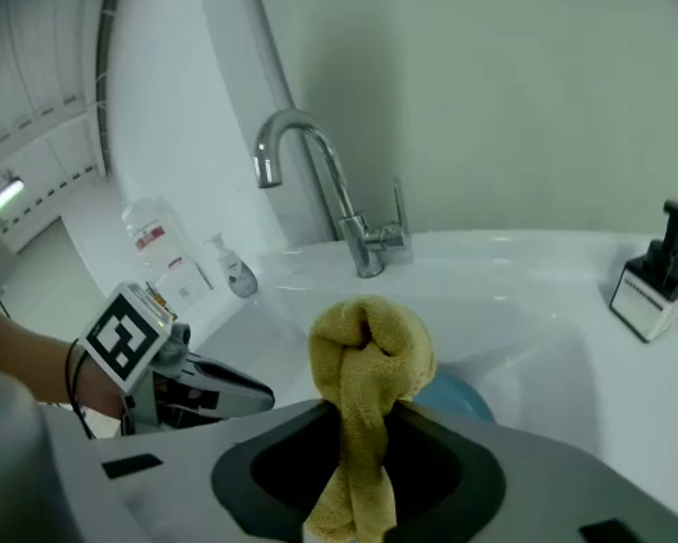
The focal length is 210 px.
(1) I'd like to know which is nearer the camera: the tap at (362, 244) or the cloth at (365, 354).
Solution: The cloth is closest.
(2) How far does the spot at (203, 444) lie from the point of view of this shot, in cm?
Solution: 4.7 centimetres, roughly.
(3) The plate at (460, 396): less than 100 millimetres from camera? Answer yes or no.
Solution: no
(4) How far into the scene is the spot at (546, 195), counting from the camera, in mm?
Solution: Its depth is about 279 millimetres.
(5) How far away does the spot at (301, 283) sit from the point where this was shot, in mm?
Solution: 434 millimetres.
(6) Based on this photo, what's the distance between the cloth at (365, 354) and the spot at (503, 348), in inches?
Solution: That's roughly 9.5 inches.
